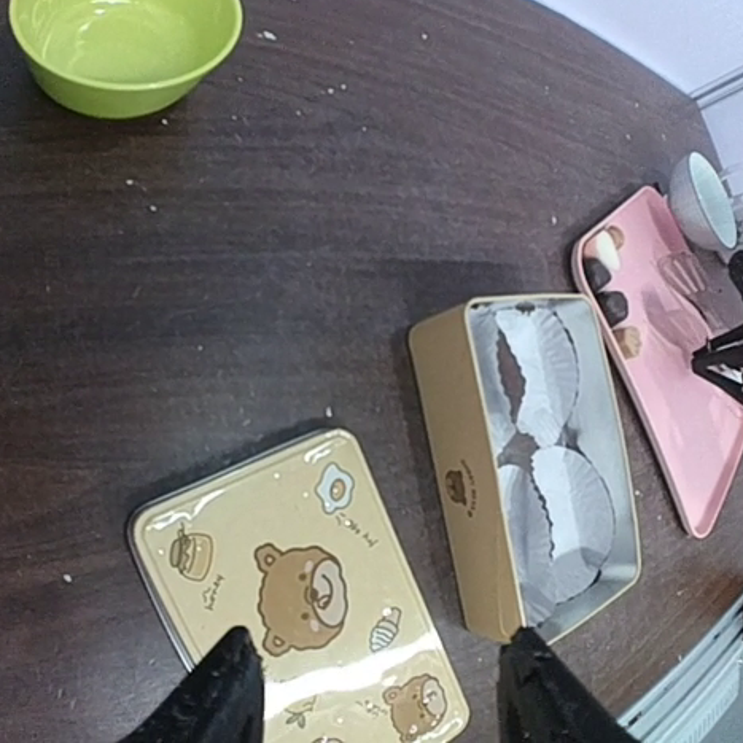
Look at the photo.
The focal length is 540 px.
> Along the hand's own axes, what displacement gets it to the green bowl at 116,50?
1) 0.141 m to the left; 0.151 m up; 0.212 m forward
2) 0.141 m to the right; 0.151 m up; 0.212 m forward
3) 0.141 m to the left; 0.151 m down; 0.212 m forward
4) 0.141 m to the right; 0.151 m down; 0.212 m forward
1)
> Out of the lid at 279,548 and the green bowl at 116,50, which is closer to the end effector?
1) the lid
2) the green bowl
1)
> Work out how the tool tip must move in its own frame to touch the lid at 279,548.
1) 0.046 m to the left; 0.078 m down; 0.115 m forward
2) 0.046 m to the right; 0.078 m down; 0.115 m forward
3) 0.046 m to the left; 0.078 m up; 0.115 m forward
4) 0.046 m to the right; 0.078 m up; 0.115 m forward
1)
